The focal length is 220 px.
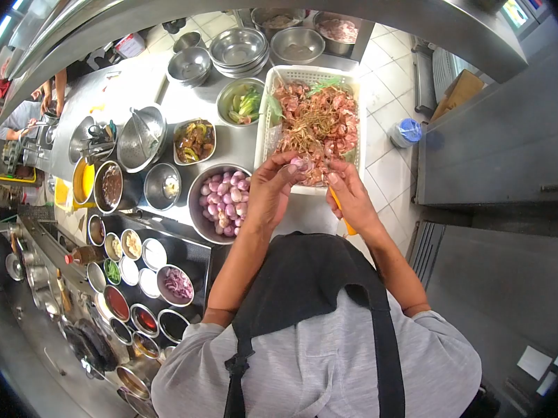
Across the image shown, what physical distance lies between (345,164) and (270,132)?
0.227m

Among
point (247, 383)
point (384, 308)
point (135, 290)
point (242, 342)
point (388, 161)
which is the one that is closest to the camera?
point (247, 383)

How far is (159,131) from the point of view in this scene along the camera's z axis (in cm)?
64.5

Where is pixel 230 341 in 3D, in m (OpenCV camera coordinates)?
(-0.062, 0.175, 0.237)

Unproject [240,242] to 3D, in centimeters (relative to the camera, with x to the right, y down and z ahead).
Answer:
(-7.1, 6.1, 38.9)

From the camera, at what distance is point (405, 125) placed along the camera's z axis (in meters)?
1.145

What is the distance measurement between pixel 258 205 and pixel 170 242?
55.8cm

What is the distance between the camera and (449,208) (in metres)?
0.993

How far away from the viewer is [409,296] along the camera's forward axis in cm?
34.2

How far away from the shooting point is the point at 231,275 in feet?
1.311

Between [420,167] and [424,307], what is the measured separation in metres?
1.195

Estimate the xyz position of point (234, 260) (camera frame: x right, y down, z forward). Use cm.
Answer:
(-8.5, 9.9, 39.7)

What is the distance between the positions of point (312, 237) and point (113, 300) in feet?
3.088

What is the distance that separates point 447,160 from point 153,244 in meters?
1.540

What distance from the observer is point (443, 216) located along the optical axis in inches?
40.74

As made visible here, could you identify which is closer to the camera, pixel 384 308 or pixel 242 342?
pixel 242 342

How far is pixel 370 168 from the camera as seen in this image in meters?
1.419

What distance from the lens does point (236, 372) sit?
7.01 inches

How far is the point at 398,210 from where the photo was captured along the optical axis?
1.386 meters

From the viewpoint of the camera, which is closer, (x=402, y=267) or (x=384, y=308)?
(x=384, y=308)

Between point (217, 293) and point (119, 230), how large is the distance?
0.699m

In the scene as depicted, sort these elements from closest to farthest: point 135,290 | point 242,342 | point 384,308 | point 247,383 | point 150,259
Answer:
point 247,383, point 242,342, point 384,308, point 150,259, point 135,290

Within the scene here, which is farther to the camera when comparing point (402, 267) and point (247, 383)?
point (402, 267)
